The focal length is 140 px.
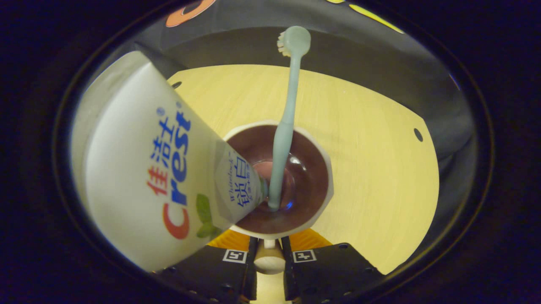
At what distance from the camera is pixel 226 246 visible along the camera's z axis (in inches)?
2.70

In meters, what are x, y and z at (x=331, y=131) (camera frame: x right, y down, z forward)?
(0.112, -0.051, 0.236)

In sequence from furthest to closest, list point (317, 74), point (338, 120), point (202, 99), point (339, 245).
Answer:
point (317, 74), point (202, 99), point (338, 120), point (339, 245)

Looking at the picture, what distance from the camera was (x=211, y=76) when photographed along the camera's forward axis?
1.110 feet

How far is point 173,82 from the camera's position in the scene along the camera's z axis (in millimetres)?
347

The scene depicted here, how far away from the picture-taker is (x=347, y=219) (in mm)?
167

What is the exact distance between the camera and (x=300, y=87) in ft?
0.969

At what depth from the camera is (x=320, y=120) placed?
24.7cm

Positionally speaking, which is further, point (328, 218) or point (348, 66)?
point (348, 66)

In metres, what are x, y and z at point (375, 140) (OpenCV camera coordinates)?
(0.225, -0.036, 0.228)

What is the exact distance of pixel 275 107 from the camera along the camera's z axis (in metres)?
0.260

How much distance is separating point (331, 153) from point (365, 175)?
3.19 inches

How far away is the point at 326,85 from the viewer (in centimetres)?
30.5

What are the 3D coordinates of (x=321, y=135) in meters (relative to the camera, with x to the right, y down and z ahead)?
(0.089, -0.041, 0.232)

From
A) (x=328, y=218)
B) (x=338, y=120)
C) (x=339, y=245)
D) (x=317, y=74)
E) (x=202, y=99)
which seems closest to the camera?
(x=339, y=245)

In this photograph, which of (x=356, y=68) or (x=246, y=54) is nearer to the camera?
(x=356, y=68)

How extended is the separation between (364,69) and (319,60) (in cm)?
14.3

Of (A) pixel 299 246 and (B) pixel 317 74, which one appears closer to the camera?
(A) pixel 299 246

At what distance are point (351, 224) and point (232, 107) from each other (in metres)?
0.334

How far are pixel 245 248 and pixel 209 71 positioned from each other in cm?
53.9

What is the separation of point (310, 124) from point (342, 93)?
0.178 meters

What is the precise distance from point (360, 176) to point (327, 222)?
10.7 cm

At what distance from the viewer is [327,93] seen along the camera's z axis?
0.288 meters
